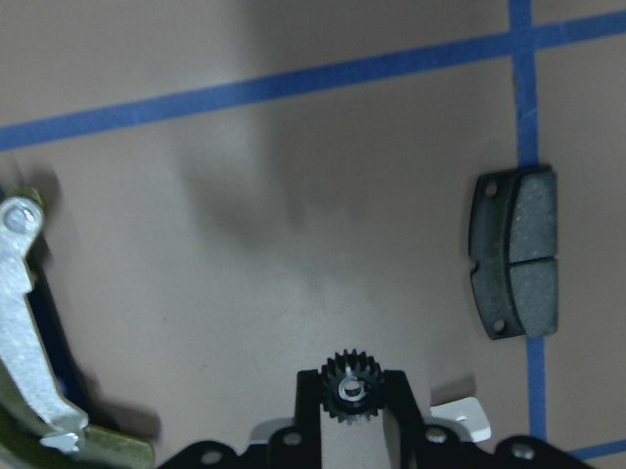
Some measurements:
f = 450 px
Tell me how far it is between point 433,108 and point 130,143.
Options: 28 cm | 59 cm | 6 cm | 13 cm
13 cm
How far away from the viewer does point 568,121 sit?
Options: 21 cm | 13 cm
21 cm
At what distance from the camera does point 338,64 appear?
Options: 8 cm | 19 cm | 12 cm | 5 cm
19 cm
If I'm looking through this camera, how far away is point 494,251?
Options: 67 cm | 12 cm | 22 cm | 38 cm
22 cm
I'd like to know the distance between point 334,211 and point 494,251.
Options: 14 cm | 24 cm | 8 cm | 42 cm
8 cm
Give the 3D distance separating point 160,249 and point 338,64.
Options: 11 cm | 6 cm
11 cm
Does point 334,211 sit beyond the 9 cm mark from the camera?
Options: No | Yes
Yes
